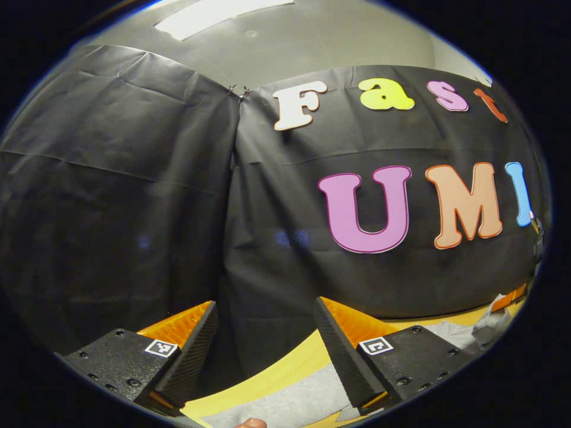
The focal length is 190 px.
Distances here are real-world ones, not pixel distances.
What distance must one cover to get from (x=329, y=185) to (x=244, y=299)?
2.064ft

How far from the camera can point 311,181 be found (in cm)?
73.7

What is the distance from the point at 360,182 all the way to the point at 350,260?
32.2 centimetres

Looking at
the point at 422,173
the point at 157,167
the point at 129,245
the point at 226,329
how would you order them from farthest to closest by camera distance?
the point at 226,329, the point at 422,173, the point at 157,167, the point at 129,245

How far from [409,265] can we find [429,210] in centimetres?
22.7

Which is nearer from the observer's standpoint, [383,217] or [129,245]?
[129,245]

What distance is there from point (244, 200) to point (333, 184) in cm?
38.4

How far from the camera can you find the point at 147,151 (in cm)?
43.1

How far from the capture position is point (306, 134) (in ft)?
2.537

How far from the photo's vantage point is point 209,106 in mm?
716

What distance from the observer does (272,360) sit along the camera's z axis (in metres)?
0.628

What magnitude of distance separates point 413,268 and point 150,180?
91.0 cm

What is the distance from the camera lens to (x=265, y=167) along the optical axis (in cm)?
81.9

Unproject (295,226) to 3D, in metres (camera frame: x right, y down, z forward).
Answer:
(0.041, 0.054, 0.737)

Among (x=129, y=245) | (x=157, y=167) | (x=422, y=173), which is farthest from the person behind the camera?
(x=422, y=173)

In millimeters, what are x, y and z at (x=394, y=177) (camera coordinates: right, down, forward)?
(376, -142, 569)

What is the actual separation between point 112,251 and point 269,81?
1.333 meters

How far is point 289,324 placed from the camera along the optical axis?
0.658 m

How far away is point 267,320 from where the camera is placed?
679mm

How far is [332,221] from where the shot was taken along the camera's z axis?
2.237 ft

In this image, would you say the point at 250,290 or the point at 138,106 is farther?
the point at 250,290

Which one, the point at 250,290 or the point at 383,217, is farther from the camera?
the point at 250,290

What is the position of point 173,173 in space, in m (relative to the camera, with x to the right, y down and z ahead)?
(-0.354, -0.150, 0.523)
